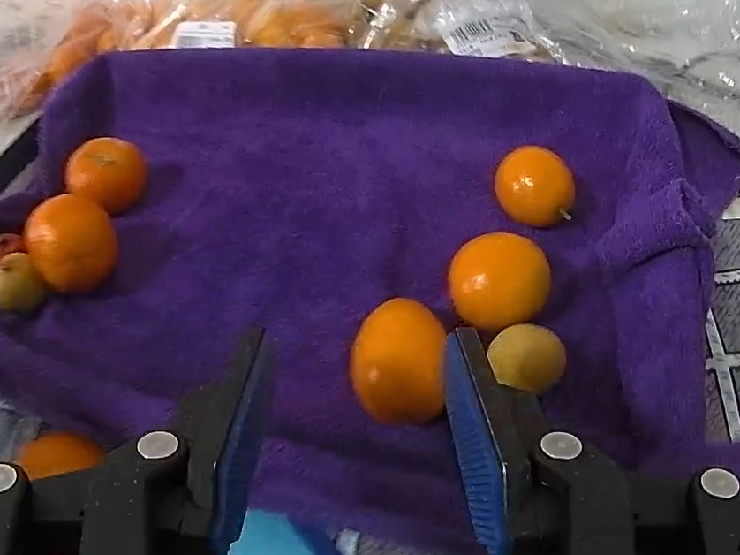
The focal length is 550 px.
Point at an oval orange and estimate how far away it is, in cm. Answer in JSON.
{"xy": [399, 361], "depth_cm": 15.1}
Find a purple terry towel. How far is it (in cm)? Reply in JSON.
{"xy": [349, 169], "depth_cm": 25.4}
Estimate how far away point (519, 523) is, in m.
0.064
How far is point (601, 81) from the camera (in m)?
0.235
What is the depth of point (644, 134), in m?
0.209
